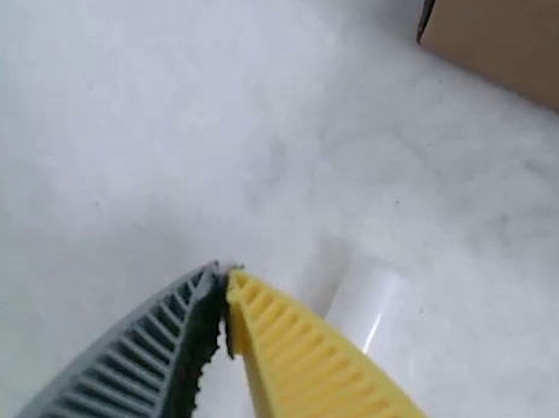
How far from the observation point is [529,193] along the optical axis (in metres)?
0.17

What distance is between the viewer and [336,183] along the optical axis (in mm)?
179

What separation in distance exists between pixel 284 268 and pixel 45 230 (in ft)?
0.29

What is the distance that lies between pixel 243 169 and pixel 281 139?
0.054ft

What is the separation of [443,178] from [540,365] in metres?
0.06

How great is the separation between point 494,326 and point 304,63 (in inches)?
4.04

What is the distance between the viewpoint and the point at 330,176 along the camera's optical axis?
180 mm

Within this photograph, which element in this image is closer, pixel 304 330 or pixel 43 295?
pixel 304 330

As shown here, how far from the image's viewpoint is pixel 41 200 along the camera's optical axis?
195mm

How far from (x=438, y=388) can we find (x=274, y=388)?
0.08 m

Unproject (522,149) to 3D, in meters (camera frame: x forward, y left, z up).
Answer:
(0.170, -0.074, 0.018)

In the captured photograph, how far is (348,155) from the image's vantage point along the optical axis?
0.18 metres

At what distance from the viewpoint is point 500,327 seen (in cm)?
16.2

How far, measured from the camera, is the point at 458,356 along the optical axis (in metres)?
0.16

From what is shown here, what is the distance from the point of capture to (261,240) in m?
0.18

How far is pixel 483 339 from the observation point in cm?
16.1

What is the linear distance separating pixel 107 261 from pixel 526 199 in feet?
0.45

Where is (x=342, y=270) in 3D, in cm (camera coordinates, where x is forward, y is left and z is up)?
(16.9, -1.9, -1.9)

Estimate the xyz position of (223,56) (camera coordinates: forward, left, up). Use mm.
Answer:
(193, 20, 54)

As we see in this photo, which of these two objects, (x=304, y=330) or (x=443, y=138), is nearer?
(x=304, y=330)

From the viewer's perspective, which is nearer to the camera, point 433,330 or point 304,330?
point 304,330
